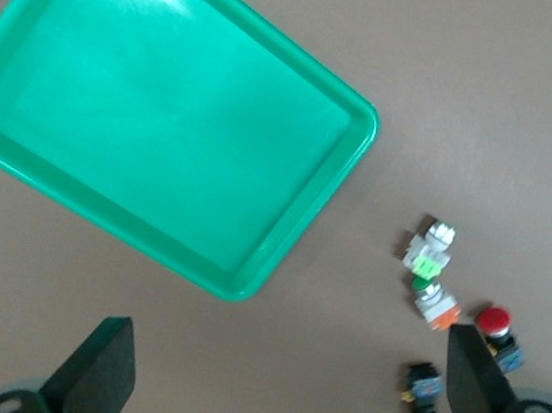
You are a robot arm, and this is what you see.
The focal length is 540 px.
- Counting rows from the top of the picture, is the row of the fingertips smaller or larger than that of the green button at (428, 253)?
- The row number is larger for the fingertips.
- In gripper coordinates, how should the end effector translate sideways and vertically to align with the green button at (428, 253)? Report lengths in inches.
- In the gripper's frame, pointing the fingers straight at the green button at (428, 253) calls for a shift of 4.9 inches to the right and 3.5 inches down.
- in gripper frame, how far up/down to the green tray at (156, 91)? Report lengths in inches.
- In the gripper's own frame, the vertical correction needed to align with the green tray at (156, 91) is 3.5 inches up.
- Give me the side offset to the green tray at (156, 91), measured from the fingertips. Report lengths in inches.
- Roughly 6.0 inches to the left for the green tray at (156, 91).
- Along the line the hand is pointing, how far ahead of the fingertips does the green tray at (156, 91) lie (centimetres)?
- 35.4 centimetres more.
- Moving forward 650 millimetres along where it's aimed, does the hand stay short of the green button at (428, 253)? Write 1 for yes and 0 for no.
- 0
